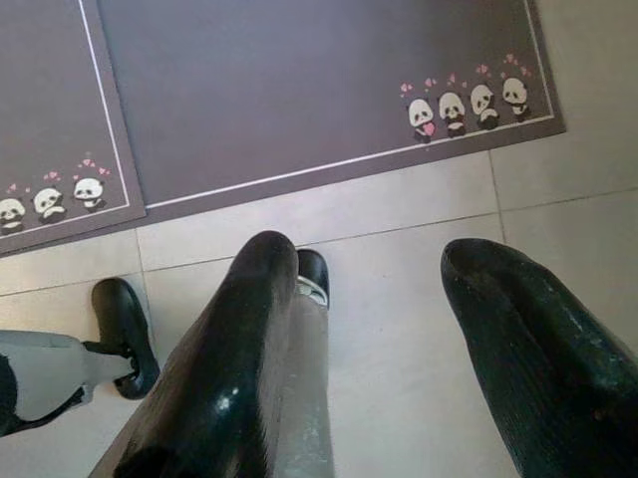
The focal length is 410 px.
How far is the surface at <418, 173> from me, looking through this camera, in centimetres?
61
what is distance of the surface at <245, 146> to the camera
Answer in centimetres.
62
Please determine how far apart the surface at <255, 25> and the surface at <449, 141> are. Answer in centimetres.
35
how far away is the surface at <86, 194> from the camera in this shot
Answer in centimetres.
62
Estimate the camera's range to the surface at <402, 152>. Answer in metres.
0.61
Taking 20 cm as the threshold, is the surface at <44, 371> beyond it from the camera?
yes
